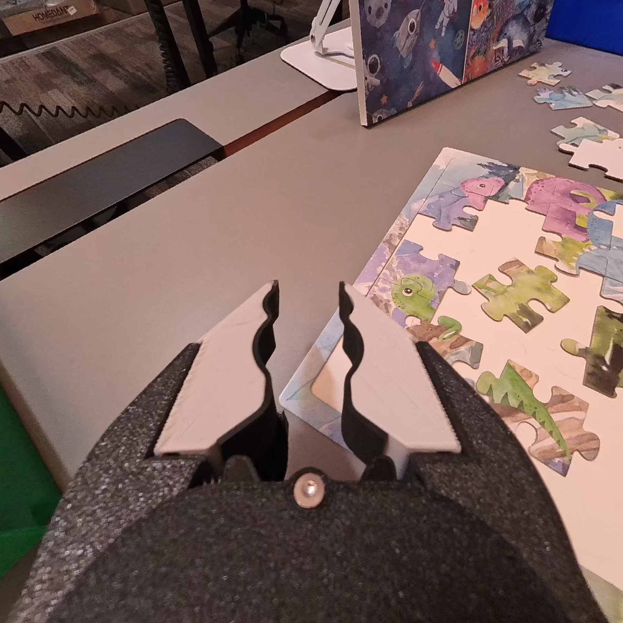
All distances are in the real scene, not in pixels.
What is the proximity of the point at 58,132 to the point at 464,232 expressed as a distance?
2400 mm

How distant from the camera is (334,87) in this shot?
0.357 metres

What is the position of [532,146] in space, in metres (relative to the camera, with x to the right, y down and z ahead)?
(0.225, -0.167, 0.280)

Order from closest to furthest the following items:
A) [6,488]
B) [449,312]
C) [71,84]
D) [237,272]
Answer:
1. [6,488]
2. [449,312]
3. [237,272]
4. [71,84]

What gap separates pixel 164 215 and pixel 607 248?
37.4cm

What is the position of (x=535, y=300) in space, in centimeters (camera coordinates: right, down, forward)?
(16.0, -0.7, 19.6)

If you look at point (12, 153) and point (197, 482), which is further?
point (12, 153)

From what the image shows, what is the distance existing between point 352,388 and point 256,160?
0.960 feet

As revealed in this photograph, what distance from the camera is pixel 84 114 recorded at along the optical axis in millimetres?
1765

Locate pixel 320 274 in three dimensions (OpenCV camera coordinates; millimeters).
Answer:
(7, -29, 218)

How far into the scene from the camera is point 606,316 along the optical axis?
186mm

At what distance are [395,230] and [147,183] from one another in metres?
0.255

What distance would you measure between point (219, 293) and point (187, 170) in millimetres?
177

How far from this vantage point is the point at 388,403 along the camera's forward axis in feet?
0.238

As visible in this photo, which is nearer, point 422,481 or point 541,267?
point 422,481

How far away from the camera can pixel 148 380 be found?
0.184m

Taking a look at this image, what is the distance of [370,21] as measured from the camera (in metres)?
0.256

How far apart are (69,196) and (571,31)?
2.187 ft

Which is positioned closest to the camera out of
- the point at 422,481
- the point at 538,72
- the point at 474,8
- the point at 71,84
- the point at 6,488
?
the point at 422,481

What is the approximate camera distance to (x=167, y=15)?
8.377 feet

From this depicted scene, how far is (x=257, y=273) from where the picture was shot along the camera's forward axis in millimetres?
223

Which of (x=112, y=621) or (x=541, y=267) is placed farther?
(x=541, y=267)

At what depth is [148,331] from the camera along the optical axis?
20.3 centimetres
